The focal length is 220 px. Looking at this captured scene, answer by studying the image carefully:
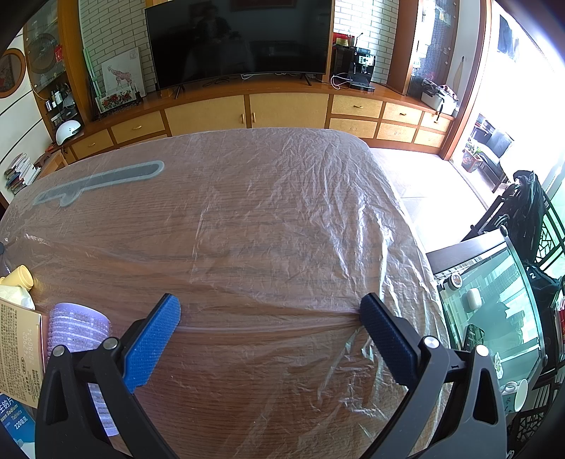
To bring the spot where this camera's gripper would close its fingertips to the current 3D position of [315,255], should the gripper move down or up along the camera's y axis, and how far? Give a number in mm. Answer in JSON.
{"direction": "up", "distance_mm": 26}

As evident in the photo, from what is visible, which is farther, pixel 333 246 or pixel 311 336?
pixel 333 246

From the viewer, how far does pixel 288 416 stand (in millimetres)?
81

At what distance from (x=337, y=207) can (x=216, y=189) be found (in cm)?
9.7

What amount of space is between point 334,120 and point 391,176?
600 millimetres

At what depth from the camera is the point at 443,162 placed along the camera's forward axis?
165.5 centimetres

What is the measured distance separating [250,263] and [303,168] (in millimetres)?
103

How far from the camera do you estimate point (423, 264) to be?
0.426ft

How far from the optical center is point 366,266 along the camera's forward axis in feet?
0.427

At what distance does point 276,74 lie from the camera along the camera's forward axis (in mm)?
1402

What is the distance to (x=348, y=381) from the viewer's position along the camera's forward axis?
0.091 metres

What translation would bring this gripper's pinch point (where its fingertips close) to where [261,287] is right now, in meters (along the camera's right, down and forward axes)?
(-0.007, -0.009, -0.007)

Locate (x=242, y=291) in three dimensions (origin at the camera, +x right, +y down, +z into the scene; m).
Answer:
(-0.017, 0.030, 0.121)

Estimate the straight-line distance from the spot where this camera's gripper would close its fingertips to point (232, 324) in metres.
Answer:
0.031

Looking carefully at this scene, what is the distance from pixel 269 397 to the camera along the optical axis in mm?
87

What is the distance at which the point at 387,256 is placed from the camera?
0.441 ft

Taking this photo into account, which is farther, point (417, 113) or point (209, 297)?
point (417, 113)

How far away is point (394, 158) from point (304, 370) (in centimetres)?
195.8

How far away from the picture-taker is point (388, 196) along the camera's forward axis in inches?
6.63

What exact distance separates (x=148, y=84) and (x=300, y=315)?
2117mm

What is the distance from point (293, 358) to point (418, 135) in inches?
87.85

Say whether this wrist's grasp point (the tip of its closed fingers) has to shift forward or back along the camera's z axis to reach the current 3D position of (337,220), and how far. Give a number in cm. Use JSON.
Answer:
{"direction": "forward", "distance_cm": 2.3}

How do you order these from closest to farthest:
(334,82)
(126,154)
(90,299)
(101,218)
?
(90,299)
(101,218)
(126,154)
(334,82)

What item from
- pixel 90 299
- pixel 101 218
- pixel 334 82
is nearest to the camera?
pixel 90 299

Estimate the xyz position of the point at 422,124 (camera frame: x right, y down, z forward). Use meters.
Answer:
(1.368, -1.045, 1.433)

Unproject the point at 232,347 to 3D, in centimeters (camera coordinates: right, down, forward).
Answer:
(-2.1, 5.7, 10.2)

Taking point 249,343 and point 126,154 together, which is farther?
point 126,154
